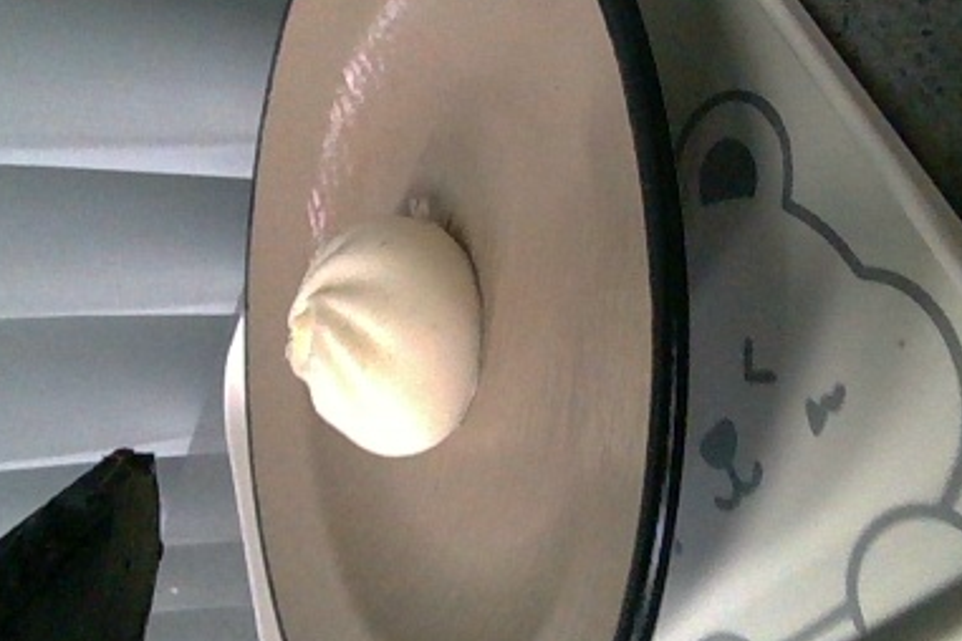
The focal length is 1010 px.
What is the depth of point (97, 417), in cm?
62.5
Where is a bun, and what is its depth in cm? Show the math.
Location: (387, 336)
Edges: (335, 238), (452, 432)
Apparent span = sqrt((452 - 335)**2 + (432 - 238)**2) = 227 px
Physical span ~ 5.3 cm
Depth = focal length * physical span / apparent span = 1010 * 5.3 / 227 = 23.6 cm
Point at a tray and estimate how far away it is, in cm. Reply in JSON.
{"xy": [837, 473], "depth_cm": 16.5}
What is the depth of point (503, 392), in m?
0.222
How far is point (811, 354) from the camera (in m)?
0.171
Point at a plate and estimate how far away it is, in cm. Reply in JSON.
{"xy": [508, 473], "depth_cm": 21.9}
